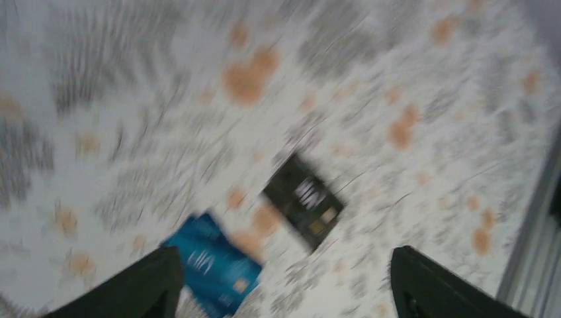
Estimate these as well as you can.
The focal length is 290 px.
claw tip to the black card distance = 211 mm
